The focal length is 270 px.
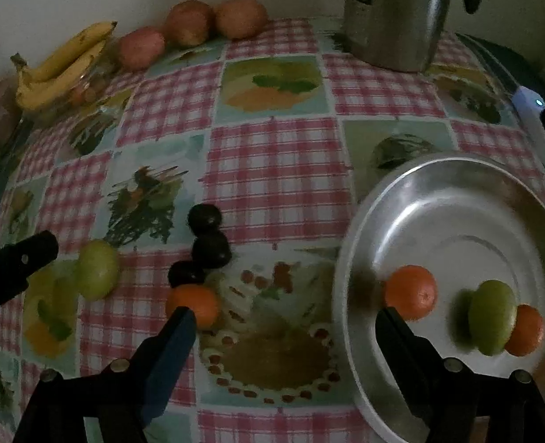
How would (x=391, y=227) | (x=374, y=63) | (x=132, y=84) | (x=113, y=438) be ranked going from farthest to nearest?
(x=132, y=84) → (x=374, y=63) → (x=391, y=227) → (x=113, y=438)

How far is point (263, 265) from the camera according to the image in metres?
0.197

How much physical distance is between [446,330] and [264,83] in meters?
0.294

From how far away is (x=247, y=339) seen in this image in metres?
0.177

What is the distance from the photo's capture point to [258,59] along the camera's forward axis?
11.75 inches

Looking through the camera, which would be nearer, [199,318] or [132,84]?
[199,318]

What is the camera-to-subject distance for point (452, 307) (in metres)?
0.164

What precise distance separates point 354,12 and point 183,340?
0.348 m

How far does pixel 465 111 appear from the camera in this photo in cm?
23.5

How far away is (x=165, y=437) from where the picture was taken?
149 millimetres

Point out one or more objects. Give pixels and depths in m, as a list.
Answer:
- green fruit [491,317]: 0.128 m
- checked fruit-print tablecloth [276,173]: 0.227 m

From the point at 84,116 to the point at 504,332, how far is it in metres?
0.534

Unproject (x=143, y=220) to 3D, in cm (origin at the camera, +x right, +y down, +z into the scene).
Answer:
(-11.7, -0.2, 22.7)

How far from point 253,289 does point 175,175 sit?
0.427ft

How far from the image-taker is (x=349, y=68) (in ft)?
0.905

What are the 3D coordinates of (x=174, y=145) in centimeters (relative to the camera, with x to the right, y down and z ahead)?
(-9.9, -7.7, 25.7)

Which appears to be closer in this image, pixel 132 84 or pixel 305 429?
pixel 305 429

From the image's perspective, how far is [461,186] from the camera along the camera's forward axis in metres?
0.188
